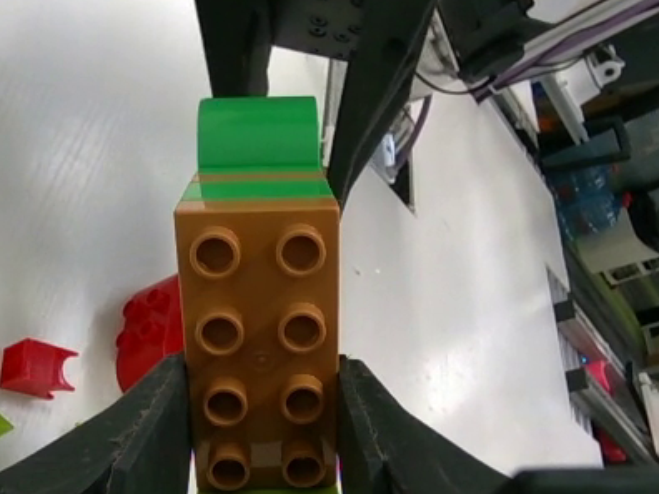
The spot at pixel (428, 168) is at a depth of seventy centimetres.
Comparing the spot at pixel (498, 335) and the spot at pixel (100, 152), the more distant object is the spot at pixel (498, 335).
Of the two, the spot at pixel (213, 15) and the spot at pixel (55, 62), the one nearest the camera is the spot at pixel (213, 15).
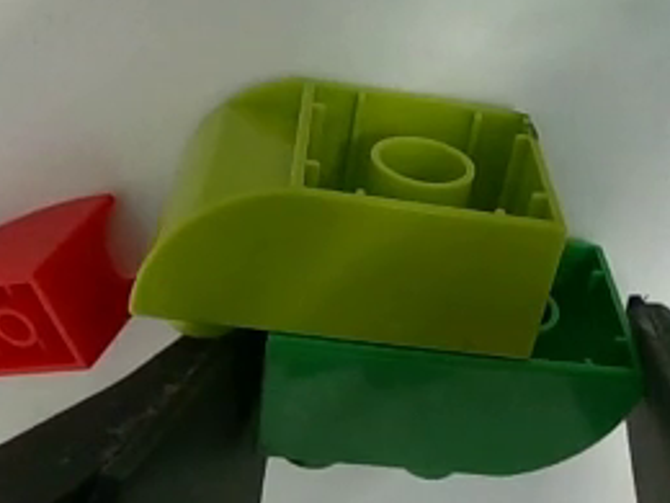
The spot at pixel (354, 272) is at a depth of twelve centimetres.
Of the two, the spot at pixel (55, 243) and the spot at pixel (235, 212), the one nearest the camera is the spot at pixel (235, 212).
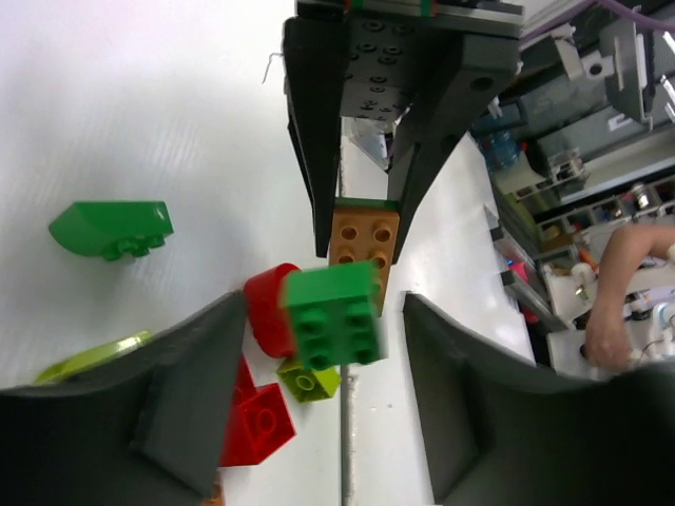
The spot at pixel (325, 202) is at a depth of nineteen centimetres.
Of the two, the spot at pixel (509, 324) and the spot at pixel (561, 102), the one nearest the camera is the spot at pixel (509, 324).
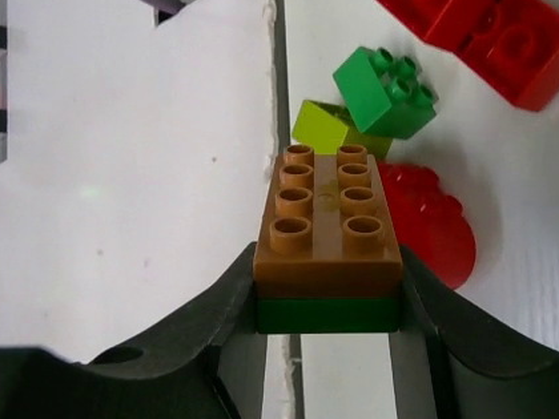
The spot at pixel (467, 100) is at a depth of twenty centimetres.
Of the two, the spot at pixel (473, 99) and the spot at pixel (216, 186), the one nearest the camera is the spot at pixel (473, 99).
